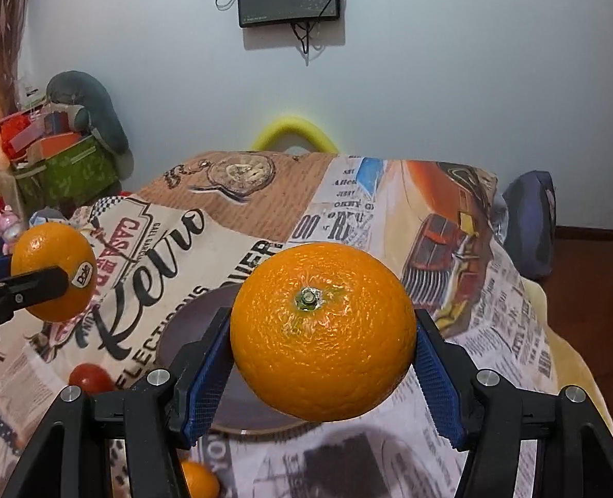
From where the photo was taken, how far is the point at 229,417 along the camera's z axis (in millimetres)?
228

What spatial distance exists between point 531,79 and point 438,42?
0.44 meters

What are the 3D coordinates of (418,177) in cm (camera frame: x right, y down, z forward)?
(19.3, -12.2, 51.7)

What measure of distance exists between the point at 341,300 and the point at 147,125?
1613 mm

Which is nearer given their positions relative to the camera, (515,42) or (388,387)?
(388,387)

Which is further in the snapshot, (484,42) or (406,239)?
(484,42)

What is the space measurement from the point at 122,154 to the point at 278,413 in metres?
1.61

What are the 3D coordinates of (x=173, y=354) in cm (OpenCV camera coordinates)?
(-12.8, 10.2, 27.8)

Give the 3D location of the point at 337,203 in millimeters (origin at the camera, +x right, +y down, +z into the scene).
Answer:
(49, -74, 509)

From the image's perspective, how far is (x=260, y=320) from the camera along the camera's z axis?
0.09 m

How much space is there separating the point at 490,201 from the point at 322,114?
0.86 metres

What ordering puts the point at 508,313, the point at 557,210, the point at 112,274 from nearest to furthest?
the point at 508,313 < the point at 112,274 < the point at 557,210

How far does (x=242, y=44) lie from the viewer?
1.09m

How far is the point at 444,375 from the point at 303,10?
124.0 centimetres

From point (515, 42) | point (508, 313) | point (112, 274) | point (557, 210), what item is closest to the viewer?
point (508, 313)

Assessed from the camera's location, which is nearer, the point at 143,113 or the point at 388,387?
the point at 388,387

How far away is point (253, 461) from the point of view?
0.688 ft

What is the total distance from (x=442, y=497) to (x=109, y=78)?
184.2cm

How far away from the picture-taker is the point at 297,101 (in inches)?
47.53

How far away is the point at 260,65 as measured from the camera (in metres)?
1.14

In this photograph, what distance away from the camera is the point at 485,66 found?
0.97m

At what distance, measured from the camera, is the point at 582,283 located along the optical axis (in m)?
1.07

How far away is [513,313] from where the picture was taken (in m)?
0.31
